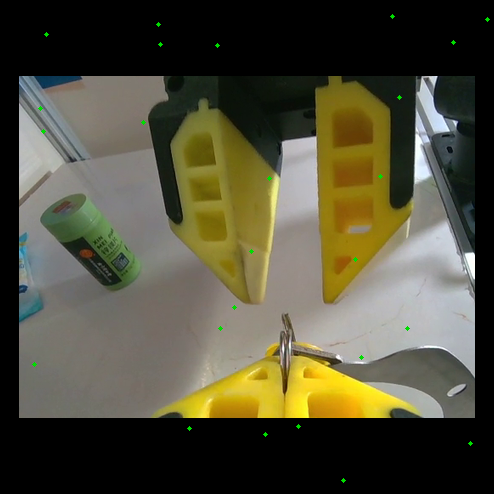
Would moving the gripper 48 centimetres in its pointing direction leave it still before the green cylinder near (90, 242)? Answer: no
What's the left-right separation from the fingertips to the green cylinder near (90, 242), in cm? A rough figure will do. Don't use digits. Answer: twenty centimetres left
